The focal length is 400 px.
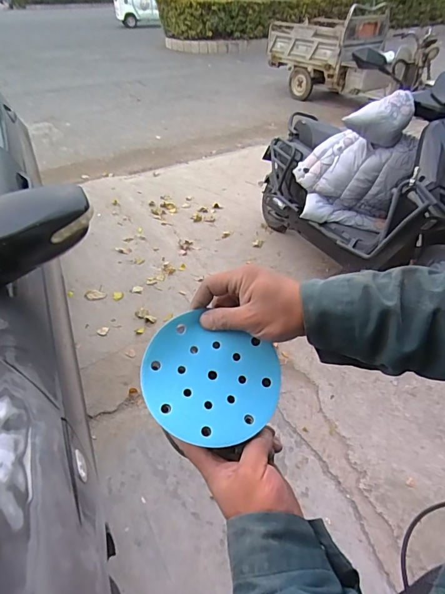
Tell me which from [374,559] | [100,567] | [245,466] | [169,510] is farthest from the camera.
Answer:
[169,510]

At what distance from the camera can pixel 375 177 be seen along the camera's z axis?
2023mm

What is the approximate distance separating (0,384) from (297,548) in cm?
55.7

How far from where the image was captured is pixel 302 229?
7.807 ft

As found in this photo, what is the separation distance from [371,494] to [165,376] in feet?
4.260

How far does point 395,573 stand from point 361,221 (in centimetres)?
163.7

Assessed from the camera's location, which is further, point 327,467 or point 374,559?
point 327,467

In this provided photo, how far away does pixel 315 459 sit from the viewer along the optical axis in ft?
5.046

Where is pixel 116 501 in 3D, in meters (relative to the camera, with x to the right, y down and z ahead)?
(-0.372, 0.717, 1.410)

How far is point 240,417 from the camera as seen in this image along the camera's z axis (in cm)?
40.5

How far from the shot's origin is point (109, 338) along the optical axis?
6.878ft

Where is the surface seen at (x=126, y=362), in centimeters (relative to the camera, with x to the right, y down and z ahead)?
(-47.2, 32.1, 197.2)

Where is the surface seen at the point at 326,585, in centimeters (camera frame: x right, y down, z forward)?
(8.3, 22.9, 31.9)

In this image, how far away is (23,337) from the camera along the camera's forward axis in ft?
2.666

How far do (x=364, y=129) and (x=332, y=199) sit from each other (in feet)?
1.270

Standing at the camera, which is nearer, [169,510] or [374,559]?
[374,559]

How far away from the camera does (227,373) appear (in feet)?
1.400

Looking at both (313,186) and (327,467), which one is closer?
(327,467)

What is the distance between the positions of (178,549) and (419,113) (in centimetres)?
198.9

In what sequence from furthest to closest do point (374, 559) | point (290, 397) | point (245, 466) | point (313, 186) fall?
point (313, 186) > point (290, 397) > point (374, 559) > point (245, 466)

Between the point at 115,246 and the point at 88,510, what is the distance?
235.3cm

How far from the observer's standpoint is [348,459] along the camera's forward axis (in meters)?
1.527

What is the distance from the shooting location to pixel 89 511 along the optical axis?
0.694 meters
